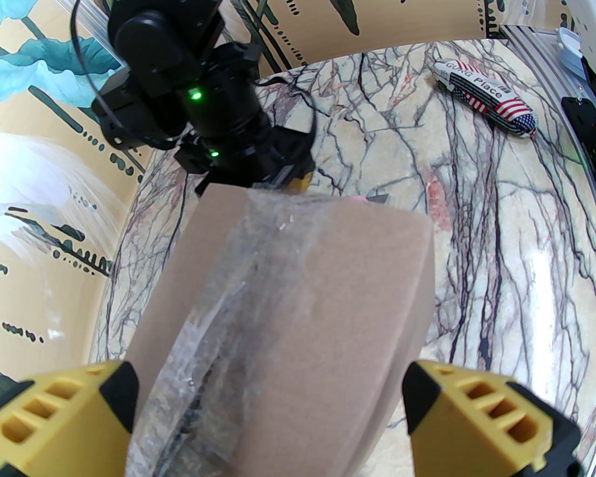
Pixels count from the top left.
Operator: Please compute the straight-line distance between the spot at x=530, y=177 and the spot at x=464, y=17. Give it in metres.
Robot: 0.343 metres
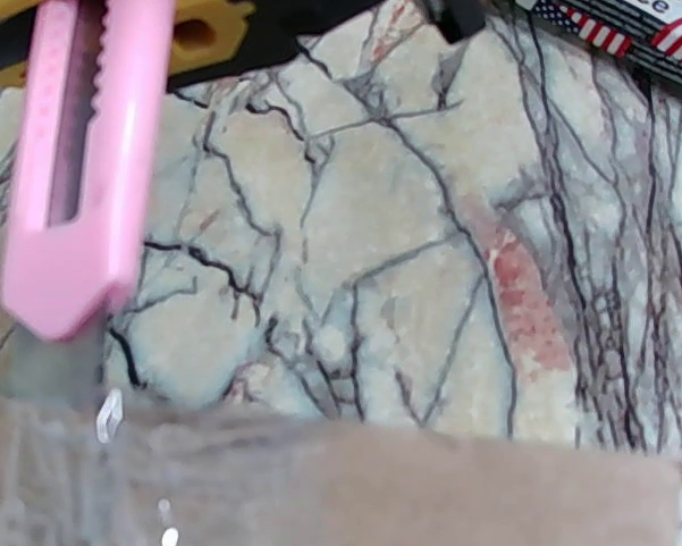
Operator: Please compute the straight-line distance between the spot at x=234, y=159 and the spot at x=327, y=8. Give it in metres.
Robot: 0.234 metres
